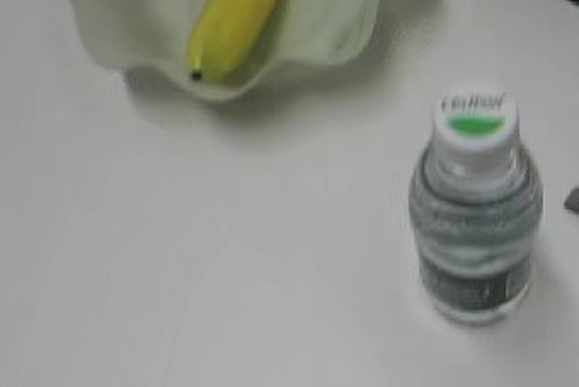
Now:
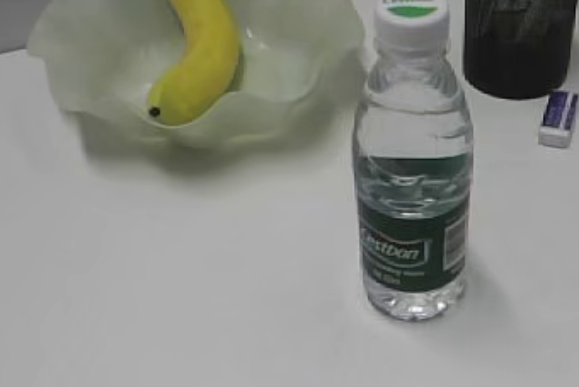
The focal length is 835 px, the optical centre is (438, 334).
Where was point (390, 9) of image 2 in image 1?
[451, 121]
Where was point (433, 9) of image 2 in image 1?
[500, 121]
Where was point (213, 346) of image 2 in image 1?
[276, 351]
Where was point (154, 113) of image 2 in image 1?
[195, 77]
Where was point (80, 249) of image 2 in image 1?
[138, 222]
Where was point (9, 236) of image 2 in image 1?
[66, 201]
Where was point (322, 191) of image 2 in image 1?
[382, 149]
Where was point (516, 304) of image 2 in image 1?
out of view
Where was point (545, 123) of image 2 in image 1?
out of view
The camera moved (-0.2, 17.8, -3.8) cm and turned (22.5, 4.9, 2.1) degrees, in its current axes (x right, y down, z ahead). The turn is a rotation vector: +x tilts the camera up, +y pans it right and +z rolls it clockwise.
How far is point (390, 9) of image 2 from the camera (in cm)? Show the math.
Same point in image 1: (451, 121)
Lens distortion: small
Without the rotation = (451, 121) rotated by (-22.5, -4.9, -2.1) degrees = (377, 455)
Parallax in y = 455 - 9 = 446 px
Pixels from centre = 455 - 334 = 121 px
Depth = (focal length × move down - pixels from centre × move ahead) / parallax = (835 × 17.8 - 121 × (-3.8)) / 446 = (14863 - (-459.8)) / 446 = 15322.8 / 446 = 34.4 cm
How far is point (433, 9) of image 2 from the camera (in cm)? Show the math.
Same point in image 1: (500, 121)
Lens distortion: small
Without the rotation = (500, 121) rotated by (-22.5, -4.9, -2.1) degrees = (425, 454)
Parallax in y = 454 - 9 = 445 px
Pixels from centre = 454 - 334 = 120 px
Depth = (focal length × move down - pixels from centre × move ahead) / parallax = (835 × 17.8 - 120 × (-3.8)) / 445 = (14863 - (-456)) / 445 = 15319 / 445 = 34.4 cm
